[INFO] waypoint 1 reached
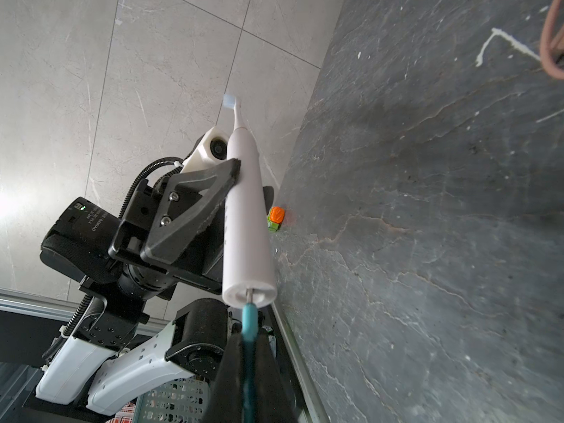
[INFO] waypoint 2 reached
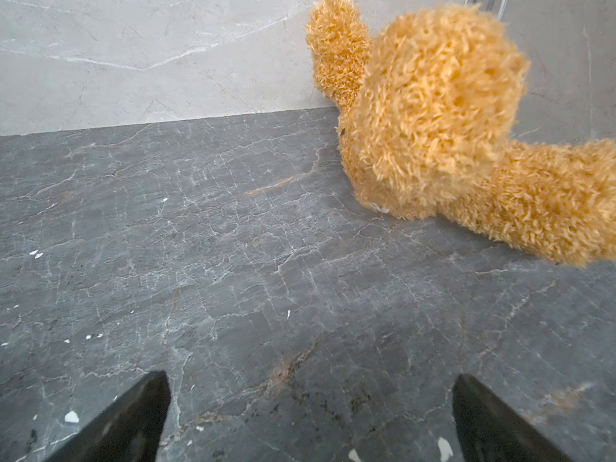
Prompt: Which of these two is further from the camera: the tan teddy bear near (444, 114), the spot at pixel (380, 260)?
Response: the spot at pixel (380, 260)

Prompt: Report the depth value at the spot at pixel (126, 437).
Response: 69 mm

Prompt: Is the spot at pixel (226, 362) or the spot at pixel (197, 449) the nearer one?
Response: the spot at pixel (197, 449)

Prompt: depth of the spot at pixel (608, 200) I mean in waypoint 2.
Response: 144 mm

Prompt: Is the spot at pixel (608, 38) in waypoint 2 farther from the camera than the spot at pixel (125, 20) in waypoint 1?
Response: no

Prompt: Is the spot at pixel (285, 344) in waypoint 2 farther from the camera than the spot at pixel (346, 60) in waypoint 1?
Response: no

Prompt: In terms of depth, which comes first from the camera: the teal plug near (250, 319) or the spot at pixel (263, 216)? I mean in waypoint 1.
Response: the teal plug near (250, 319)

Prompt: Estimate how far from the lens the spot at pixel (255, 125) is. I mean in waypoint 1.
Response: 579 mm

